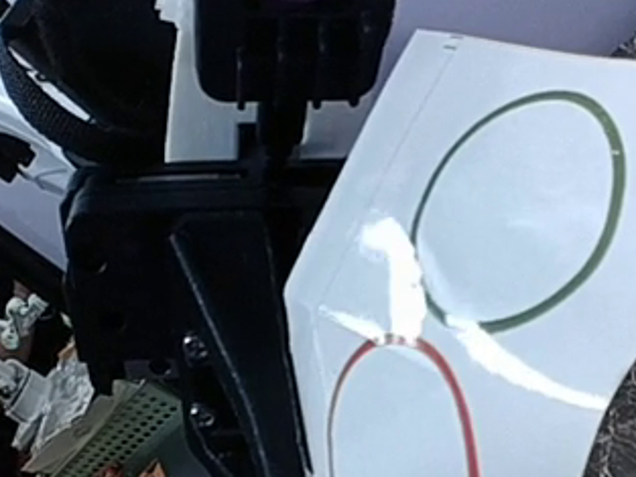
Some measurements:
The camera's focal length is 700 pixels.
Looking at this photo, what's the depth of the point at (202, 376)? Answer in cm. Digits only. 15.5
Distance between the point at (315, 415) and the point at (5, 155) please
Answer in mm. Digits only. 435
